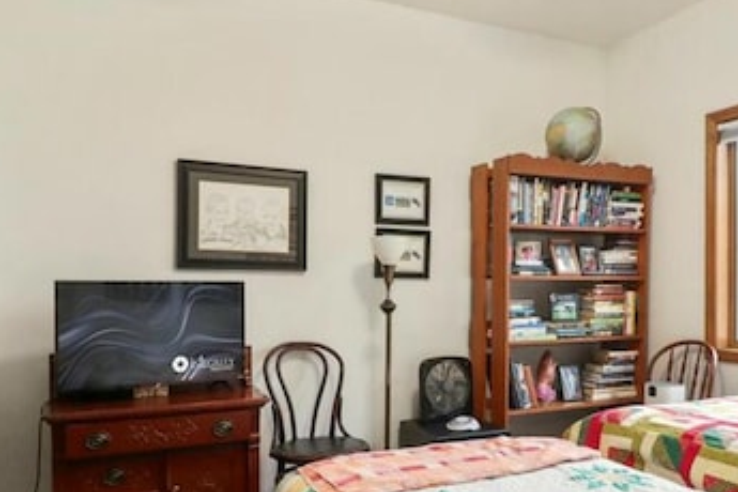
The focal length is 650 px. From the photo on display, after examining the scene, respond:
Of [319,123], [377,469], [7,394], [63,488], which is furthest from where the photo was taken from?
[319,123]

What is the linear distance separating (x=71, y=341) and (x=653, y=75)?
11.0ft

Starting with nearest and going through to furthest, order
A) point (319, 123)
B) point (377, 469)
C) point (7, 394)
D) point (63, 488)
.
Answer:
point (377, 469), point (63, 488), point (7, 394), point (319, 123)

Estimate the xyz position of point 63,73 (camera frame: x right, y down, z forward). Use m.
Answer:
(-1.31, -0.73, 3.06)

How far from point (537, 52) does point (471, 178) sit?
0.94 metres

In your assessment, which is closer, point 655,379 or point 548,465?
point 548,465

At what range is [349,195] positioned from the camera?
137 inches

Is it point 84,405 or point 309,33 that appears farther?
point 309,33

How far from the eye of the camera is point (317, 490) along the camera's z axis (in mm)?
1695

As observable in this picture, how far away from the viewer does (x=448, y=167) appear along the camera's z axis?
3.69m

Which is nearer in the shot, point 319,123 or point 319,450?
point 319,450

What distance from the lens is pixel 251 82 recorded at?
11.0ft

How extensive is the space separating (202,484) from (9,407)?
36.1 inches

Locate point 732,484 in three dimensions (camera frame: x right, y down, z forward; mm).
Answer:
(1173, 766, 1927)

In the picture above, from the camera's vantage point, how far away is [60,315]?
2.66m

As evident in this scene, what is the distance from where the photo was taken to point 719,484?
1.97 meters

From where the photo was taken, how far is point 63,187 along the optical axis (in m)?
3.02

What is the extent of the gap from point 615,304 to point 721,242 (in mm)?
665

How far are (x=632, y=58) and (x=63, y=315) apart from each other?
3.40 meters

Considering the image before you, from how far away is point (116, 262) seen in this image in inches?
121

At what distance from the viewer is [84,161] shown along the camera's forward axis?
120 inches

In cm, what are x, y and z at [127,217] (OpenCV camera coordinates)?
(-107, -12, 309)

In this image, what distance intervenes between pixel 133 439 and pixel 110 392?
1.06ft
